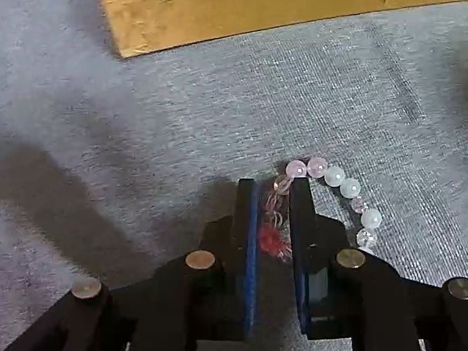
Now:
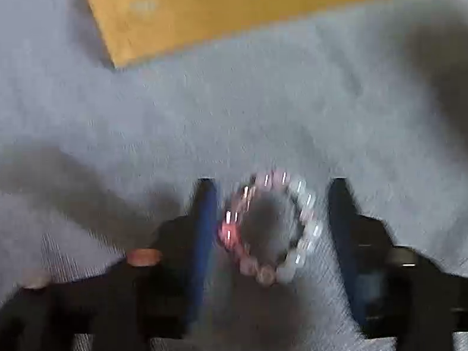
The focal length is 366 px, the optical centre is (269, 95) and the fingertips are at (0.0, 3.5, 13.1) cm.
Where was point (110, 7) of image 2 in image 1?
out of view
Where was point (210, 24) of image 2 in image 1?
[239, 16]
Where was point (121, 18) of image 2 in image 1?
out of view
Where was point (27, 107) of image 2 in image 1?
[18, 94]
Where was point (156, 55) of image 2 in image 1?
[172, 47]
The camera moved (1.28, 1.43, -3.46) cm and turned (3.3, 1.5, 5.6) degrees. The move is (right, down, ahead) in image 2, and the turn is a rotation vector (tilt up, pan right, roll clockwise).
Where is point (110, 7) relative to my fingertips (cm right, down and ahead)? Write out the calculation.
Match in image 1: out of view, so can't triangulate
Depth ≈ 17.0 cm
Right of the camera ≈ -8.1 cm
Down from the camera ≈ -4.5 cm
Offset = (right, down, depth) - fingertips = (-8.1, -4.5, 17.0) - (0.0, 3.5, 13.1) = (-8.1, -8.0, 3.9) cm
Between the fingers? no
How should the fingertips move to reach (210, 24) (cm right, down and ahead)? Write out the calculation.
Match in image 1: (239, 16)
Lens distortion: small
Without the rotation = (239, 16) rotated by (-3.3, -1.5, -5.6) degrees = (223, 41)
Shift in y = 41 - 24 = 17 px
Pixels from centre = 41 - 95 = -54 px
Depth = (focal length * move down - pixels from centre * move ahead) / shift = (366 * 1.43 - (-54) * (-3.46)) / 17 = (523.38 - 186.84) / 17 = 336.54 / 17 = 19.8 cm
Right of the camera ≈ -3.2 cm
Down from the camera ≈ -4.0 cm
Offset = (right, down, depth) - fingertips = (-3.2, -4.0, 19.8) - (0.0, 3.5, 13.1) = (-3.2, -7.5, 6.7) cm
Between the fingers? no
